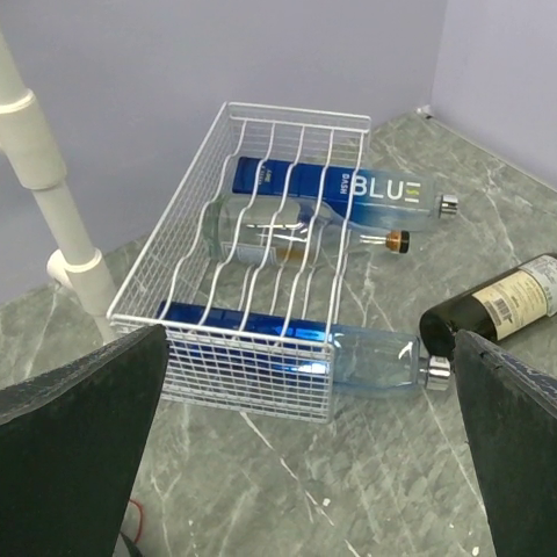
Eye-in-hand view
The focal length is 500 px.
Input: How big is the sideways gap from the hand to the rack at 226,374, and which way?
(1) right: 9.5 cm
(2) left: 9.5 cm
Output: 2
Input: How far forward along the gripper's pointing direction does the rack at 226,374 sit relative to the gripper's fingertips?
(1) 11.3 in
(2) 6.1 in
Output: 2
